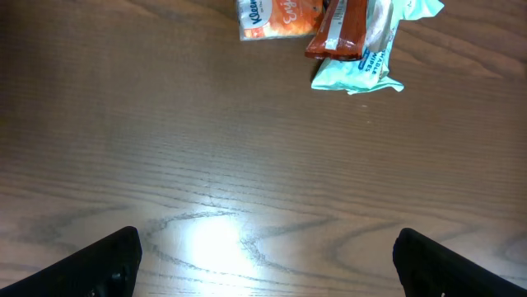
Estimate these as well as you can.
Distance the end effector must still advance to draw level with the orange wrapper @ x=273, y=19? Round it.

7 inches

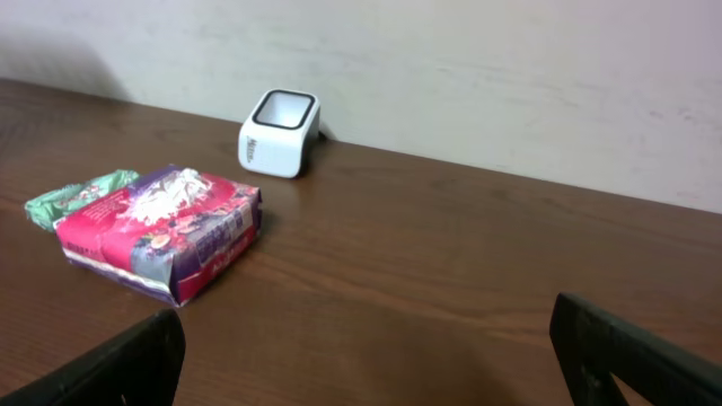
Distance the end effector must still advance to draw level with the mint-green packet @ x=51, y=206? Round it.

9 inches

